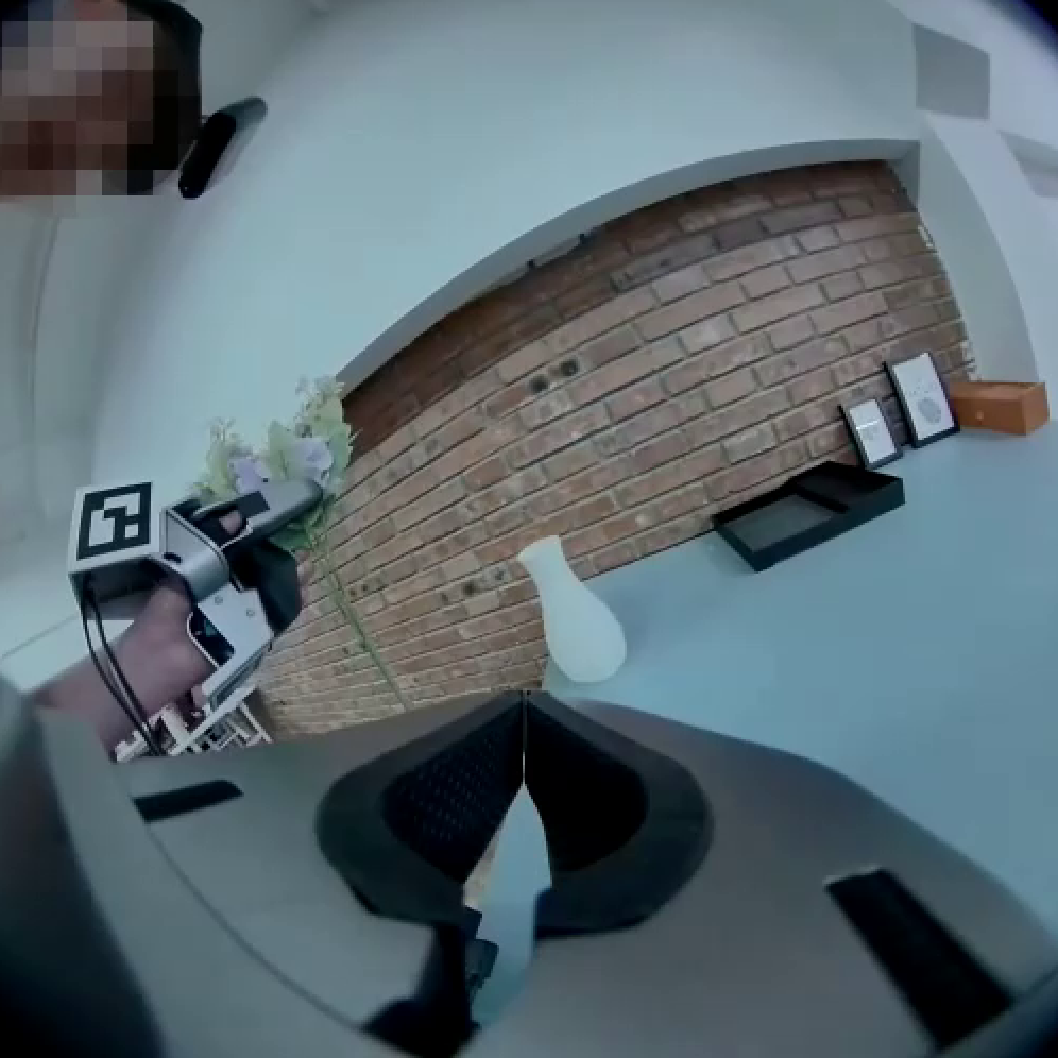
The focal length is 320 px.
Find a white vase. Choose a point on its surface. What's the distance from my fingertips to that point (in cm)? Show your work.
Where the fingertips would meet: pixel (510, 684), depth ~ 10.7 cm
White vase: pixel (574, 612), depth ~ 40.4 cm
Ahead = object depth - fingertip depth = 40.4 - 10.7 = 29.7 cm
Right of the fingertips ~ 6.4 cm
Down from the fingertips ~ 4.9 cm
Distance = sqrt(ahead**2 + right**2 + down**2) = sqrt(29.7**2 + 6.4**2 + 4.9**2) = 30.8 cm
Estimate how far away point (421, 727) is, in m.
0.078
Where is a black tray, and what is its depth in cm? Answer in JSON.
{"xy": [812, 515], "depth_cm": 48.3}
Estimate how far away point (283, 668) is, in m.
1.204
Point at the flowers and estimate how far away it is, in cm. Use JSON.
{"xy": [292, 455], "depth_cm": 23.1}
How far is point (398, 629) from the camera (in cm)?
93.8
